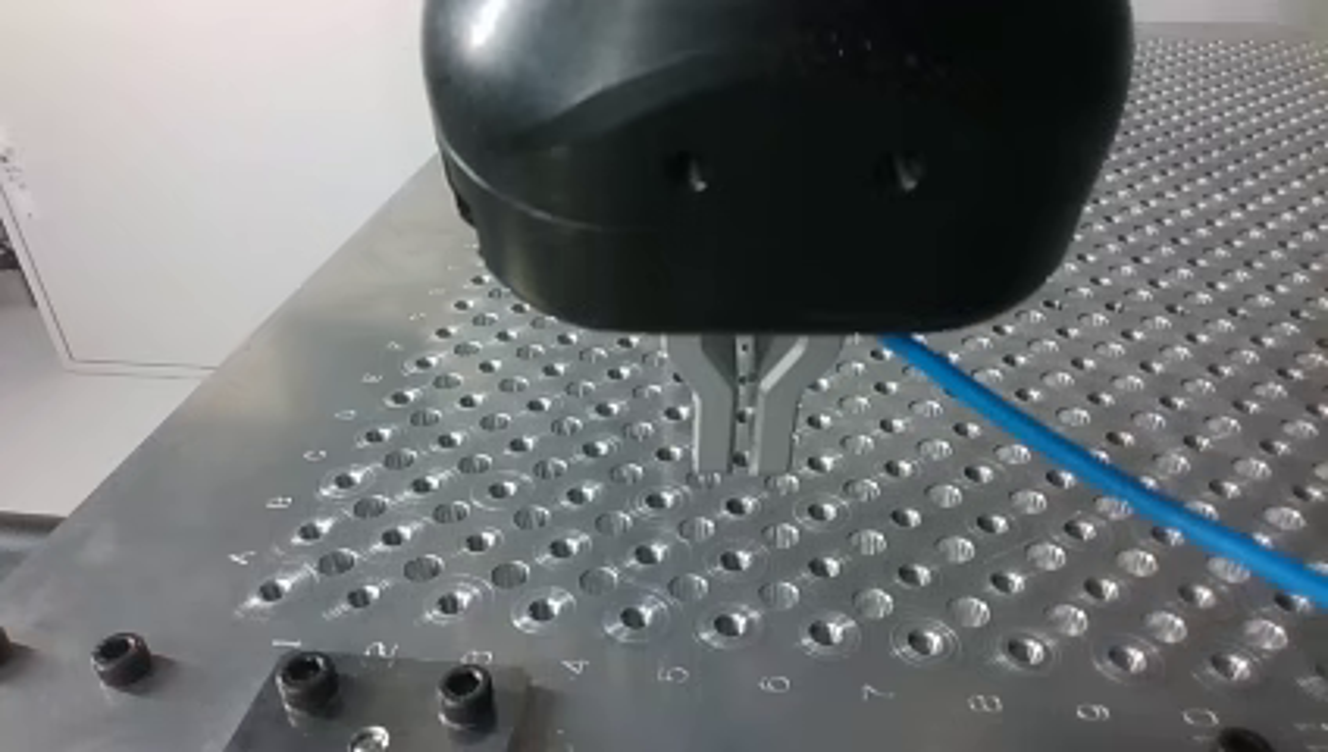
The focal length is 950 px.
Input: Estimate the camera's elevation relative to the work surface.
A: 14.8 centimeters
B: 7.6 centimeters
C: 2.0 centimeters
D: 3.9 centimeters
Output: A
